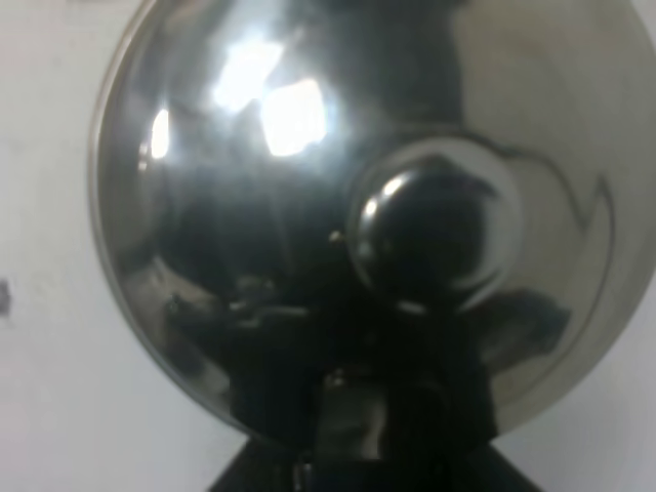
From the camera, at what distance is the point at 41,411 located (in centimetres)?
22.4

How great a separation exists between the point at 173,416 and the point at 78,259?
68 millimetres

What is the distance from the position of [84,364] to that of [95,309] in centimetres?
2.0

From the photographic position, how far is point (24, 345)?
222mm

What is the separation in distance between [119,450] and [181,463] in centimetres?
2.4

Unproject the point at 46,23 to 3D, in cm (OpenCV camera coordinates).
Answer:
(-10.0, -7.9, 22.1)

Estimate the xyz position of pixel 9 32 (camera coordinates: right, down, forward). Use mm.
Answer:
(-111, -74, 218)

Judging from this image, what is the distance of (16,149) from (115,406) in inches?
3.86

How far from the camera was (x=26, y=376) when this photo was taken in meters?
0.222

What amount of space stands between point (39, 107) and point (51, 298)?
2.66 inches

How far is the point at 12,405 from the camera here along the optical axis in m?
0.221

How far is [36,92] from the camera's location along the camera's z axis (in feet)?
0.724

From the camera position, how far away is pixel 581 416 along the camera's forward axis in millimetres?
299

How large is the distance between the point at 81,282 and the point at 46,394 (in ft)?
0.135

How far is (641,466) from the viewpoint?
1.024 feet

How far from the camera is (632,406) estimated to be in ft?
1.016

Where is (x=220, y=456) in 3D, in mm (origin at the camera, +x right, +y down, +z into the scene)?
(-43, 81, 244)

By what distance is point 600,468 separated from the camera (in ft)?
0.996
